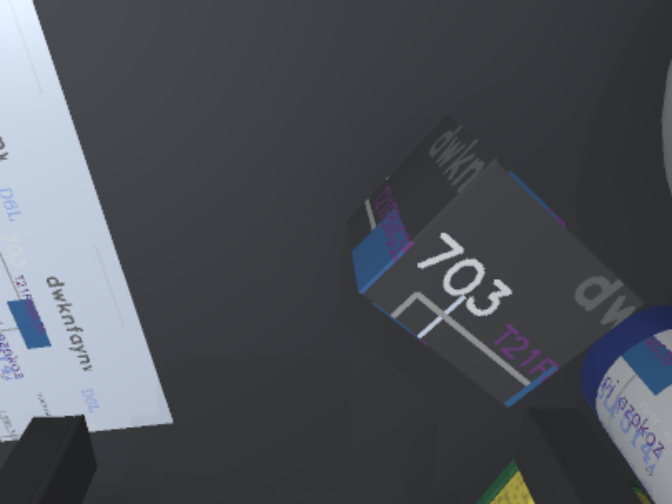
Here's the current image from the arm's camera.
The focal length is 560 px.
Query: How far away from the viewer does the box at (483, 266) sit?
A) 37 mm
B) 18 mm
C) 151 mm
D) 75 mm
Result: C
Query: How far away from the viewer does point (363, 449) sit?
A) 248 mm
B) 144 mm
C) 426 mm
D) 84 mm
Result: A
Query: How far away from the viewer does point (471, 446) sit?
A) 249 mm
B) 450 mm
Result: A
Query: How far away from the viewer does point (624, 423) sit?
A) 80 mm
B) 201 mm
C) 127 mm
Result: B
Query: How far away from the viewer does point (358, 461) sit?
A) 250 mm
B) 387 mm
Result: A
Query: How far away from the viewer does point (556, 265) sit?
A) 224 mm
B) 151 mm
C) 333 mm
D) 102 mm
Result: B
